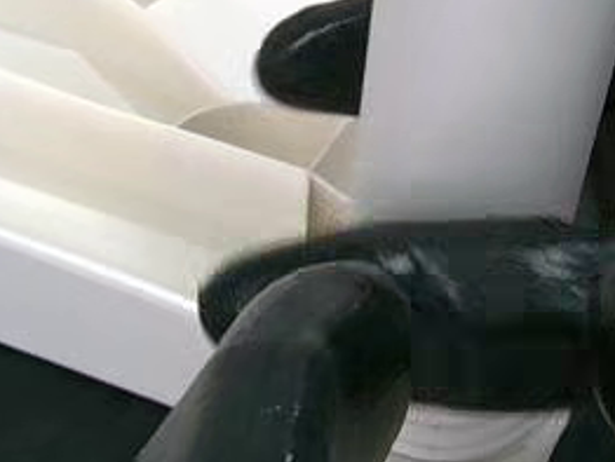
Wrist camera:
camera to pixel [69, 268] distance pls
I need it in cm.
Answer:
About 20.9 cm
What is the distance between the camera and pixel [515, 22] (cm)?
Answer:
About 12.5 cm
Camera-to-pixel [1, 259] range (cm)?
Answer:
About 21.6 cm
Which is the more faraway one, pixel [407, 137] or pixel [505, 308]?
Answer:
Pixel [407, 137]
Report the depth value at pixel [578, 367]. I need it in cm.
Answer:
About 10.1 cm
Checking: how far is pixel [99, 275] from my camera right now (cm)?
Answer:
About 20.6 cm
